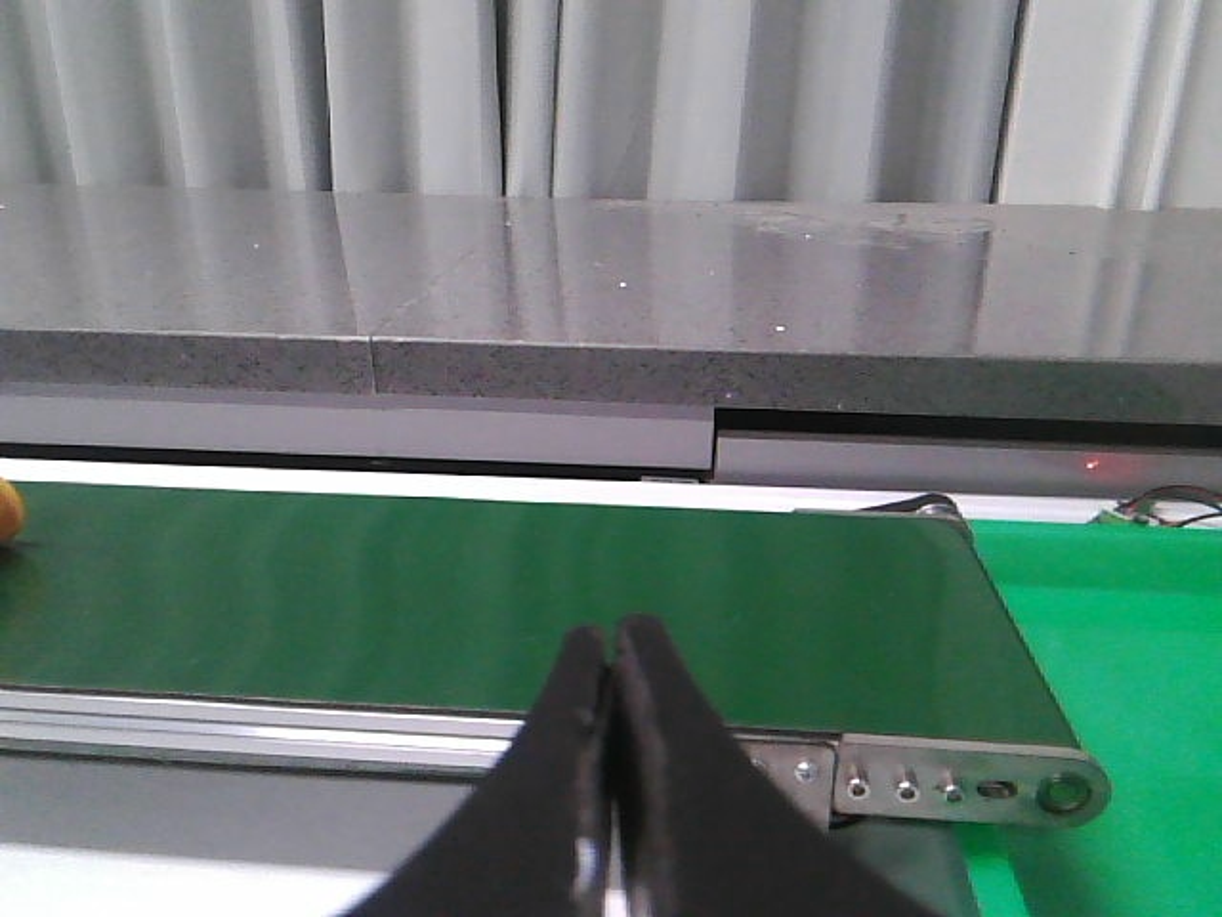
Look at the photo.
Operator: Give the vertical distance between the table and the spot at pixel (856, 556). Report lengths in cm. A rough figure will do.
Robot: 0
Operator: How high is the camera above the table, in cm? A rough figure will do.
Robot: 21
